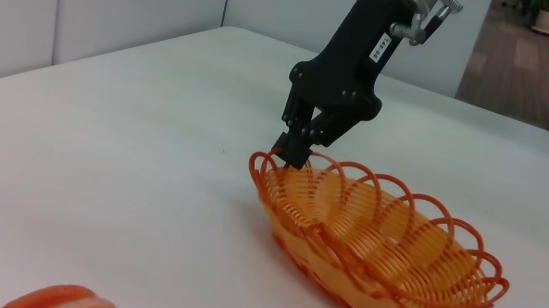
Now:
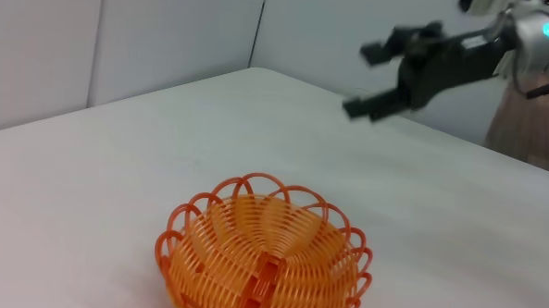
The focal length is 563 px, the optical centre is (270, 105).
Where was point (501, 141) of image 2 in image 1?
[480, 98]
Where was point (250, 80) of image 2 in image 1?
[223, 38]
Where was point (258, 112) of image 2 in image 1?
[230, 69]
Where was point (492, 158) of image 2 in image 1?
[465, 109]
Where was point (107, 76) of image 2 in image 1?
[72, 33]
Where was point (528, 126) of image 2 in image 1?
[506, 86]
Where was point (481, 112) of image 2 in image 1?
[454, 64]
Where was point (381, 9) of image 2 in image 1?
out of view
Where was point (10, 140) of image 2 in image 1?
out of view
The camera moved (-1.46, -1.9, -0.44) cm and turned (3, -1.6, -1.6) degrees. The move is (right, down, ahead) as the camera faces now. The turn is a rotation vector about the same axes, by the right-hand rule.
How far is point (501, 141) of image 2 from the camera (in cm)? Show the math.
Same point in image 1: (480, 98)
Lens distortion: small
Without the rotation = (480, 98) rotated by (-3, 1.6, 1.6) degrees = (498, 134)
Disparity in y = 134 − 141 = -7 px, too small to triangulate
Depth by eye ≈ 233.9 cm
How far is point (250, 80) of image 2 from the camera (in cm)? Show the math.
Same point in image 1: (223, 38)
Lens distortion: small
Without the rotation = (223, 38) rotated by (-3, 1.6, 1.6) degrees = (240, 67)
Disparity in y = 67 − 80 = -13 px
Pixels from centre = 67 − 105 = -38 px
Depth = (focal length × move down − pixels from centre × move ahead) ÷ disparity = (563 × (-1.9) − (-38) × (-0.44)) ÷ (-13) = (-1069.7 − 16.72) ÷ (-13) = -1086.42 ÷ (-13) = 83.6 cm
